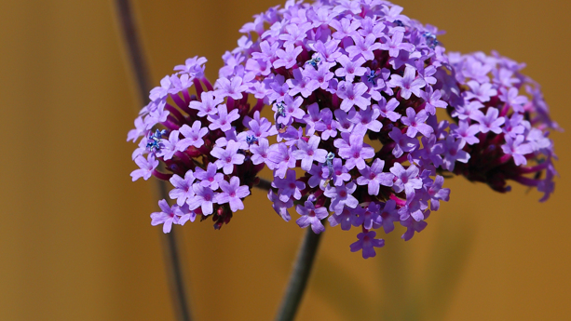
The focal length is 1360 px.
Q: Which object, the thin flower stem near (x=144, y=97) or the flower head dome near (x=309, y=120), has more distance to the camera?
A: It would be the thin flower stem.
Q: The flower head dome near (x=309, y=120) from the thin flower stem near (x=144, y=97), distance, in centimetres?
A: Close to 4.1 centimetres.
